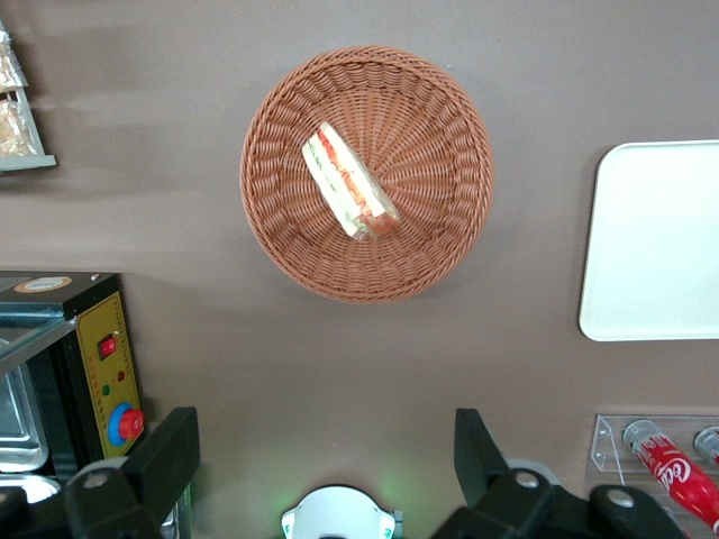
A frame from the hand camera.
Q1. Depth to the basket seen at [438, 241], please. Report lengths in centimeters.
A1. 55.7 cm.

Q2. When you look at this photo, can you tell me which of the two, point [296, 521] or the sandwich seen at [349, 184], is positioned farther away from the camera that took it?
A2. Point [296, 521].

Q3. Tell me whether point [627, 235] is closer to the camera than point [449, 509].
A3. Yes.

Q4. Does point [455, 212] or point [482, 432] sit farther from the camera?
A4. Point [455, 212].

